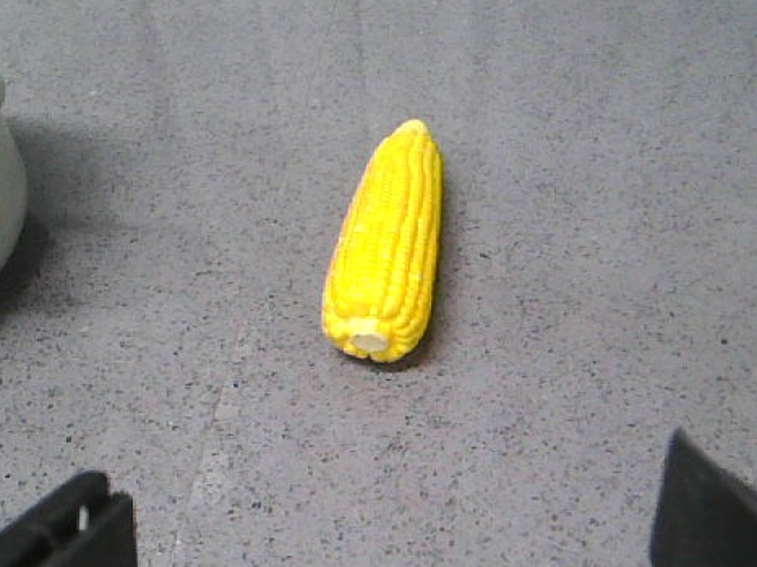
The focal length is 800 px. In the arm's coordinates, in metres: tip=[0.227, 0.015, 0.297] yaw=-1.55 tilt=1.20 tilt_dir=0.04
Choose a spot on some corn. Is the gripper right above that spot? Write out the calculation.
Corn: at (376, 297)
Where the gripper would land: below the image
Gap right in the image ≈ -0.011 m
Gap up in the image ≈ 0.201 m
Image right, in the arm's axes = (cos(yaw), sin(yaw)) = (cos(-1.55), sin(-1.55)) = (0.021, -1.000)
Image up, in the arm's axes = (-sin(yaw), cos(yaw)) = (1.000, 0.021)
Move = gap right × image right + gap up × image up = -0.011 × (0.021, -1.000) + 0.201 × (1.000, 0.021) = (0.201, 0.015) m
New position = tip + move = (0.227, 0.015) + (0.201, 0.015) = (0.428, 0.030) m
Distance to move = √(0.201² + 0.015²) = 0.202 m
Lined up (within 0.02 m)? 0.202 ≥ 0.02, so no
